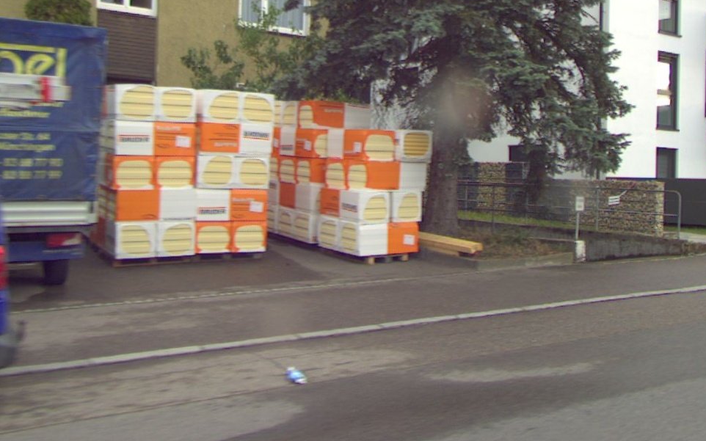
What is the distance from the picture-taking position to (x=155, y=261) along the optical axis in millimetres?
10421

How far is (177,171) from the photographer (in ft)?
34.7

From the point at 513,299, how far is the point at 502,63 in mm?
3679

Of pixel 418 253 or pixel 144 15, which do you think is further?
pixel 144 15

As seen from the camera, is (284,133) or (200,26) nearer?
(284,133)

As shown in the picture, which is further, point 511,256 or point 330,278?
point 511,256

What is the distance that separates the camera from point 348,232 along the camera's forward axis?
11628 mm

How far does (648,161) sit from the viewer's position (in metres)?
22.3

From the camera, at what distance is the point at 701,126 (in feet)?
78.2

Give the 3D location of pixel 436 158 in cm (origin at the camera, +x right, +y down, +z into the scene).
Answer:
(134, -98, 1190)

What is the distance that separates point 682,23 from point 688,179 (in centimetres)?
648

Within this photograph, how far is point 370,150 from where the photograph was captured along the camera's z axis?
11.7 meters

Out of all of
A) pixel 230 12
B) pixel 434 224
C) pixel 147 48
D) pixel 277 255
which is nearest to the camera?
pixel 277 255

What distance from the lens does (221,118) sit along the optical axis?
35.6 ft

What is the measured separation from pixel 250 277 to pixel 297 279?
64 cm

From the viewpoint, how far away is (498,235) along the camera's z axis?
42.1ft

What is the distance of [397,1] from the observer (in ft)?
36.7

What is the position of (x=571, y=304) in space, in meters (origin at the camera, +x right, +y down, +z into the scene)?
(2.50, 0.92, 8.70)

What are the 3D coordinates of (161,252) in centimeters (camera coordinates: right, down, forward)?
(-293, 47, 1085)

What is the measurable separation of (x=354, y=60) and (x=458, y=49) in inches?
68.5

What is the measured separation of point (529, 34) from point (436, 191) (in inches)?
143

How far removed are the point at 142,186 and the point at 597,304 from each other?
6239 millimetres

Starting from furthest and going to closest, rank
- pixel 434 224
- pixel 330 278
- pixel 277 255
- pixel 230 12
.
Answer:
pixel 230 12 > pixel 434 224 > pixel 277 255 > pixel 330 278
